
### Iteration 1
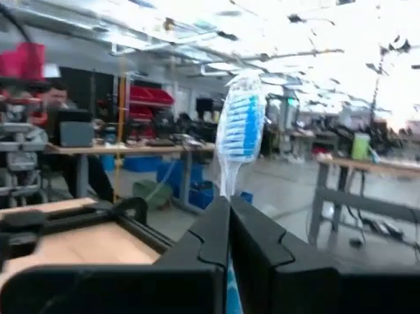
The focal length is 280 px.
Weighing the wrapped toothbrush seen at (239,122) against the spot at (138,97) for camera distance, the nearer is the wrapped toothbrush seen at (239,122).
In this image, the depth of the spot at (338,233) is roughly 2.85m.
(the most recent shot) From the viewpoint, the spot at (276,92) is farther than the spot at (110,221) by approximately 4.82m.

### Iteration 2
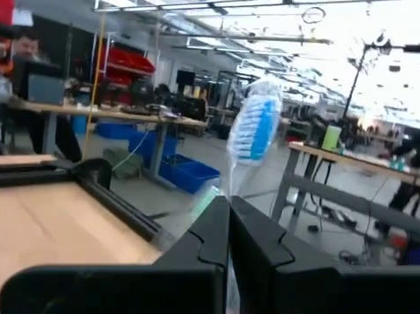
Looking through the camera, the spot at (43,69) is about 1.85m away.
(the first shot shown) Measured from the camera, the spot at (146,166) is 3.90m away.
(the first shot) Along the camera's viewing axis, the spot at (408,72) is 4.14m out.
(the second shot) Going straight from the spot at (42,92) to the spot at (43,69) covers 0.16m.
